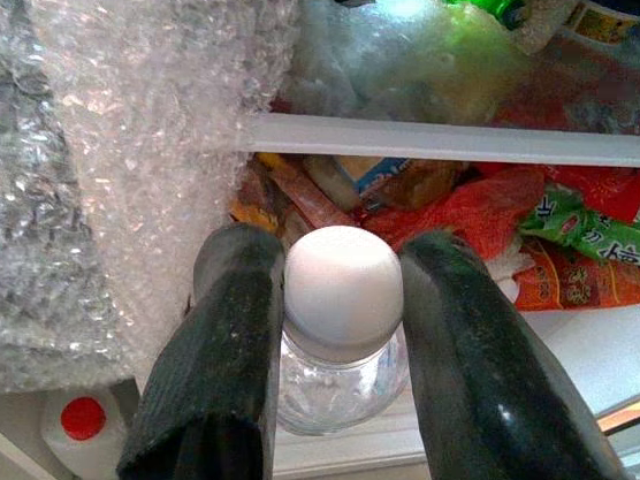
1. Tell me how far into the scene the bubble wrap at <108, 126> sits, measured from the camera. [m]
0.135 meters.
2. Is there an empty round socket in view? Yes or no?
No.
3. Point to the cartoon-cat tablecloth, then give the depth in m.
The camera can't see the cartoon-cat tablecloth from here.
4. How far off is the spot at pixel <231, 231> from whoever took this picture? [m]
0.096 meters.
